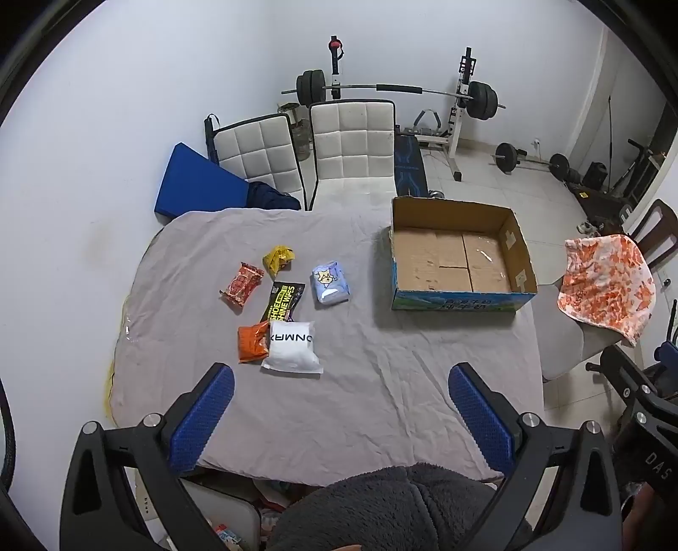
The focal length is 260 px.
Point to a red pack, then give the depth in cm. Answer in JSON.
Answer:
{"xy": [243, 283], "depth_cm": 59.8}

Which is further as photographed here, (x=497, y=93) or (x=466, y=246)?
(x=497, y=93)

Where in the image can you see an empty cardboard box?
(460, 292)

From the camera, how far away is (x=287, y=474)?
399mm

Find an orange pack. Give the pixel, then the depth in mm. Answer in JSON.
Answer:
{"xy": [253, 341], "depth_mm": 512}

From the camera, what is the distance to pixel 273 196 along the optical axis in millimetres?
1126

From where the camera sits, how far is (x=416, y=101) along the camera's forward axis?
1701 mm

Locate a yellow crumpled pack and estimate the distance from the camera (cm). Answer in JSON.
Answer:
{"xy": [278, 259], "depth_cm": 62.1}

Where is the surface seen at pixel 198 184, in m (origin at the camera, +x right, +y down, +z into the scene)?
(-0.550, -0.402, 0.848)

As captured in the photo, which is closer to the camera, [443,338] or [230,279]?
[443,338]

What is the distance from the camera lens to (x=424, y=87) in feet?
5.172

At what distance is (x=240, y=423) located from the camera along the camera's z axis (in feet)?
1.484

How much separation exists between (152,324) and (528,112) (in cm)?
300.9

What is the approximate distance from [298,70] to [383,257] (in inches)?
74.59

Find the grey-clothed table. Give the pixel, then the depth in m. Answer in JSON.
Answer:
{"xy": [360, 382], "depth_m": 0.492}

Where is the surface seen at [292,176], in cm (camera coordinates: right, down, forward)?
(-23.1, -53.6, 116.3)

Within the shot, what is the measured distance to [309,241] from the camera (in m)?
0.671

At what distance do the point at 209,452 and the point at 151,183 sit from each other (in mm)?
830

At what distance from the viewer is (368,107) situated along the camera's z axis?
0.944m

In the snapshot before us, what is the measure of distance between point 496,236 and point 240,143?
1086 millimetres

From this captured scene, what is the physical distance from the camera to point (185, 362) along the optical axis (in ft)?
1.705

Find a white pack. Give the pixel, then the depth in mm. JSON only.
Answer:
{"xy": [293, 346], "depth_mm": 492}

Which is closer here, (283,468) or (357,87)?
(283,468)
